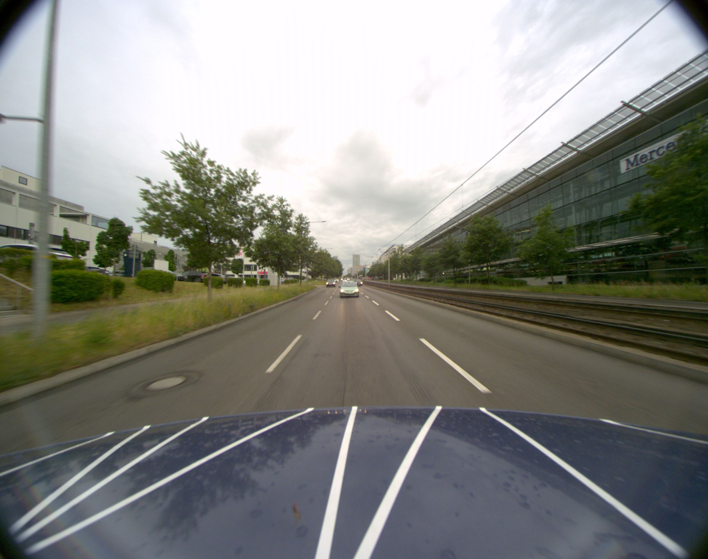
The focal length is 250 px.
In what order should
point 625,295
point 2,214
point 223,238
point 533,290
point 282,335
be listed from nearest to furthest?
point 282,335
point 223,238
point 625,295
point 533,290
point 2,214

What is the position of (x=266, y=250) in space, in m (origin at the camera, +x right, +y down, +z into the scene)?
(-8.46, -3.01, 23.60)

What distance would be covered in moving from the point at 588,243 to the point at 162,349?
173 feet

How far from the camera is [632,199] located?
18.2 metres

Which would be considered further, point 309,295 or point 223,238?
point 309,295

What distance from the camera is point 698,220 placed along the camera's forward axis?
15.4 metres

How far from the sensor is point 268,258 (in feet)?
74.1

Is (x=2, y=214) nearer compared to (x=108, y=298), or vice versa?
(x=108, y=298)

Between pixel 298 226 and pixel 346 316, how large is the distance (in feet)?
88.1

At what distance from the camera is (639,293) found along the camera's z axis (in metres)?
19.0

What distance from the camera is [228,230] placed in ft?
33.9

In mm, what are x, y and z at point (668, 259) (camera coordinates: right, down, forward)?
(57907, -4270, 45921)

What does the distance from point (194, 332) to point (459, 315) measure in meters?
9.88

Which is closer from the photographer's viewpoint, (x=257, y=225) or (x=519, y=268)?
(x=257, y=225)

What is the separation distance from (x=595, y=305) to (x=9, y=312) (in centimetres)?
2431

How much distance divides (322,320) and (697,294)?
24175mm

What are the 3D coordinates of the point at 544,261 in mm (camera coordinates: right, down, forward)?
(22301, -2437, 29371)

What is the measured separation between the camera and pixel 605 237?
34910 millimetres

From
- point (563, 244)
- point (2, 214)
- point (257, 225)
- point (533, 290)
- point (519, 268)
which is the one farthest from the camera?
point (519, 268)

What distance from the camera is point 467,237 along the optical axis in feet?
142

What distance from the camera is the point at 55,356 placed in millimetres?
4763

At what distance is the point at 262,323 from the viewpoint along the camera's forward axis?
33.8 feet

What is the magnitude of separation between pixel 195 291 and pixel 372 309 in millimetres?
16380
